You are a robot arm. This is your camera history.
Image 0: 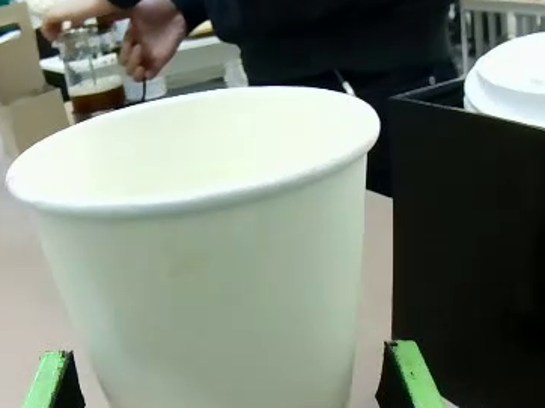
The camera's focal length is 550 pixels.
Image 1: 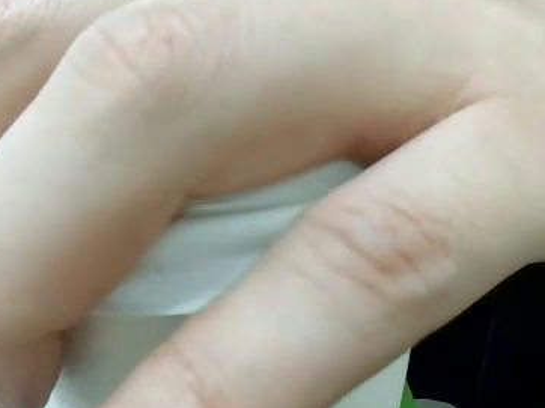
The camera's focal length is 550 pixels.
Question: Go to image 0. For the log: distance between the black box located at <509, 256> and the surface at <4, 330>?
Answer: They're about 12.5 in apart.

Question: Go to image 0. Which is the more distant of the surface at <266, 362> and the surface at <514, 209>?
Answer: That's the surface at <514, 209>.

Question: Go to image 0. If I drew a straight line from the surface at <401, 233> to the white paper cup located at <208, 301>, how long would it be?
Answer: Somewhere around 6.7 in.

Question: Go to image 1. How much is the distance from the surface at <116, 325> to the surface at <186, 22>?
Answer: It comes to 1.6 in.

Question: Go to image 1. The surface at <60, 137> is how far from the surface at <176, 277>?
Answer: Approximately 1.0 in.

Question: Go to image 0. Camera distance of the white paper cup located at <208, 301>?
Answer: It's roughly 3.7 in from the lens.

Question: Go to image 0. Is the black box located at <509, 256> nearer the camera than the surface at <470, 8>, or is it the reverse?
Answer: The black box located at <509, 256> is closest.

